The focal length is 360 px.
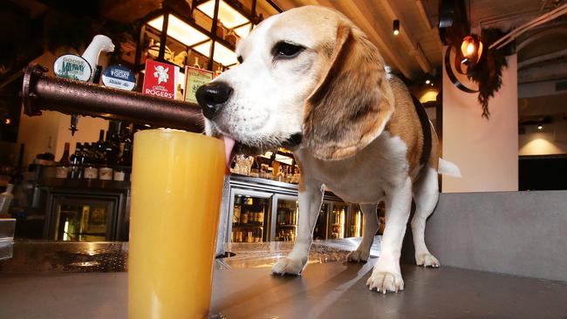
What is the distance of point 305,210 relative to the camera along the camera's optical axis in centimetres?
112

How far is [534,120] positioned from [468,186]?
4.08 m

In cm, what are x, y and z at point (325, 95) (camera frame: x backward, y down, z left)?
(-81, -15, -10)

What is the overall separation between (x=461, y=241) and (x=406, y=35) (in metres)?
4.12

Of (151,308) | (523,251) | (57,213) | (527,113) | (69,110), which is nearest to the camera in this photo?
(151,308)

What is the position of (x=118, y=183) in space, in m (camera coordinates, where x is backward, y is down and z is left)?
(-2.86, 0.19, 1.33)

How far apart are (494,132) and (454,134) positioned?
47 cm

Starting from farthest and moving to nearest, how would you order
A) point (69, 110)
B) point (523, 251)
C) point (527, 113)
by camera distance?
point (527, 113) > point (523, 251) > point (69, 110)

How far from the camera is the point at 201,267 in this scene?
445mm

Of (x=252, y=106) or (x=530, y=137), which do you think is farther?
(x=530, y=137)

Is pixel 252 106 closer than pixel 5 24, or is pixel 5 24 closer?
pixel 252 106

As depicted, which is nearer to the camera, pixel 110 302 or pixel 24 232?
pixel 110 302

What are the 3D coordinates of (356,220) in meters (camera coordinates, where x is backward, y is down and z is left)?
(-5.76, 1.00, -1.18)

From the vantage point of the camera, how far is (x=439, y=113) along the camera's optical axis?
5.38 m

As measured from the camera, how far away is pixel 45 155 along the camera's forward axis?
4191 mm

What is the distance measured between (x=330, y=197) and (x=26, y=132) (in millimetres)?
5106

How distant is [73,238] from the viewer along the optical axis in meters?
3.06

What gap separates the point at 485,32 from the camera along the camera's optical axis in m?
4.57

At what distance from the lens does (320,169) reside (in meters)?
1.04

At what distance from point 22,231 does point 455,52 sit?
15.9ft

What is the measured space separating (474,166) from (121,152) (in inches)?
166

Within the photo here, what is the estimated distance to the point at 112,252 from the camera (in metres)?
1.14

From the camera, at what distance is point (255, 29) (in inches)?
40.7
